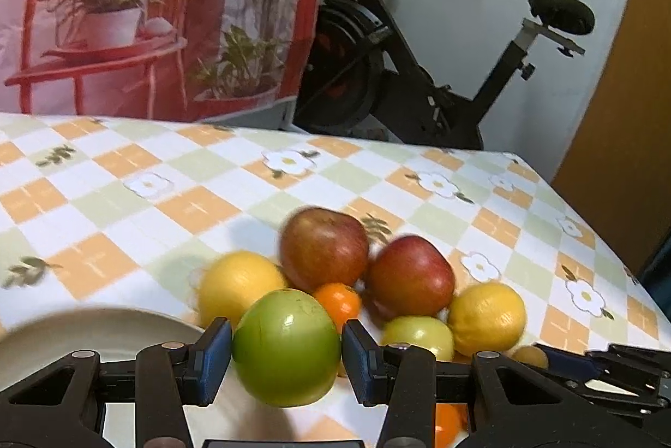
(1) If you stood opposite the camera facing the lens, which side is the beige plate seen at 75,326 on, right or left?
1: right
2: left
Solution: 1: right
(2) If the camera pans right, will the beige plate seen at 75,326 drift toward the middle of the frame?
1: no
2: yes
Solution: 1: no
